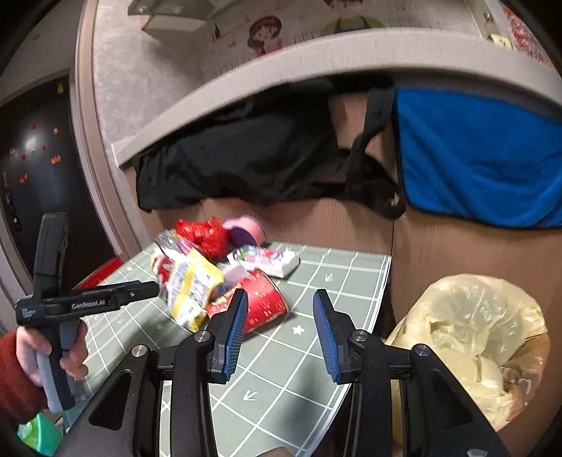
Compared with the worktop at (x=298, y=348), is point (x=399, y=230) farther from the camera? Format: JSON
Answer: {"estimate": true}
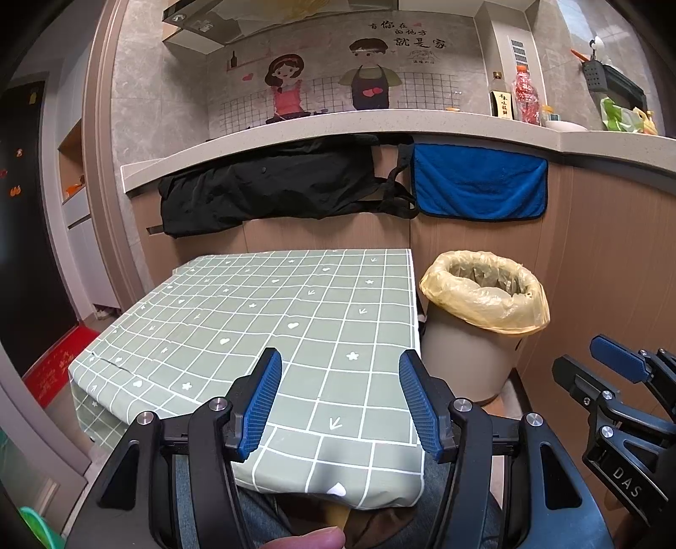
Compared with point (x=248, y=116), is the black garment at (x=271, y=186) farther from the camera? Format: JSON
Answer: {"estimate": false}
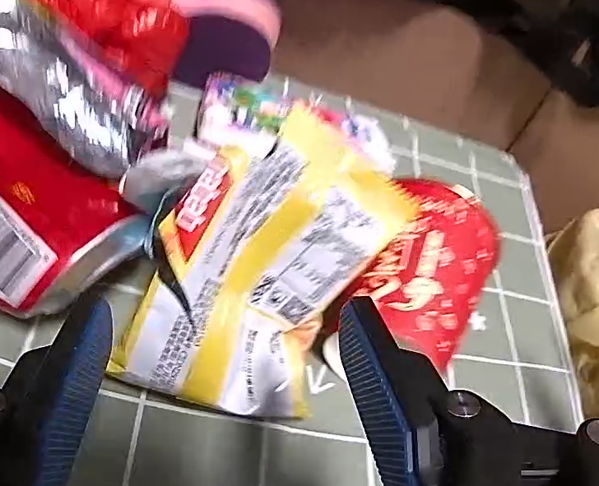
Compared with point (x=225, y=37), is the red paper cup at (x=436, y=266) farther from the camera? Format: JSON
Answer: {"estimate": false}
